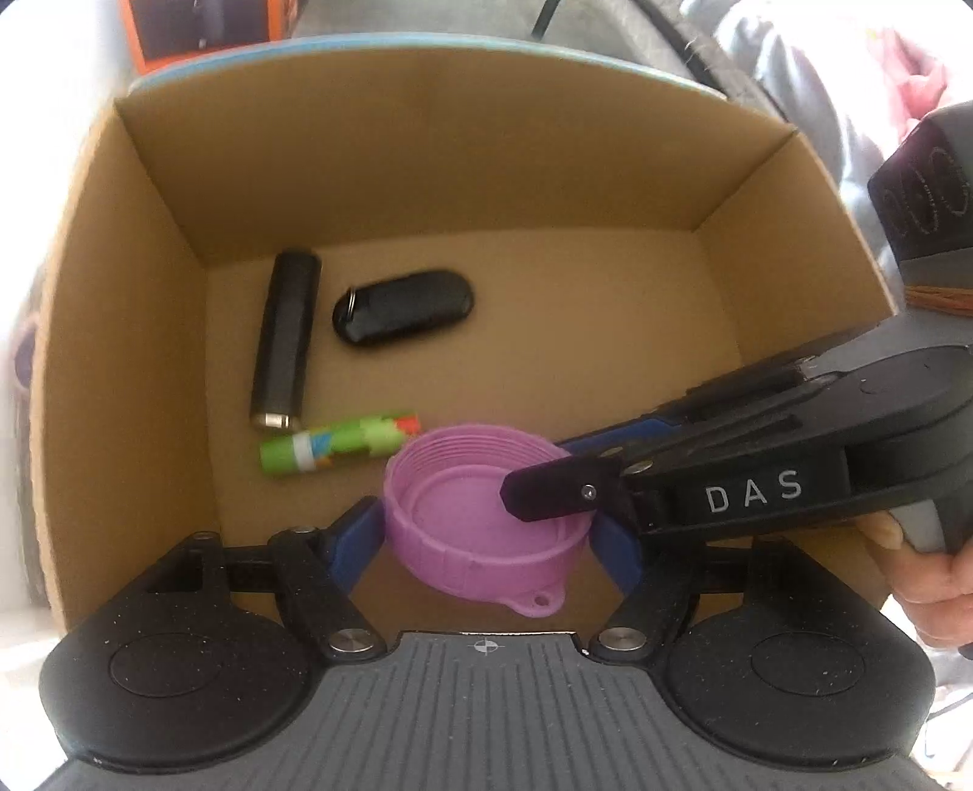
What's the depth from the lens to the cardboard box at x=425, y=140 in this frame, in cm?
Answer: 15.0 centimeters
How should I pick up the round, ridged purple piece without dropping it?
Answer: Grip it firmly by its outer rim.
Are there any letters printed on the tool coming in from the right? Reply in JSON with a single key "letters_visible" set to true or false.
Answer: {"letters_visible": true}
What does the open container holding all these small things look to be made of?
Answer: Brown cardboard
